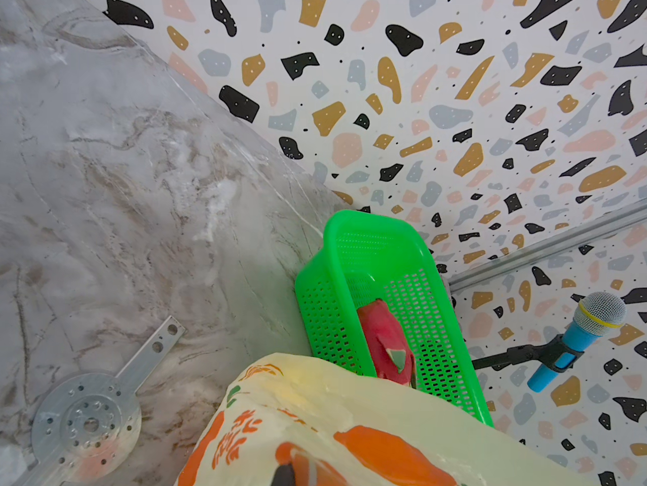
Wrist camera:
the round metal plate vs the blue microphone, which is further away the blue microphone
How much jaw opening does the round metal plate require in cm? 6.6 cm
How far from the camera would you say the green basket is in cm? 55.0 cm
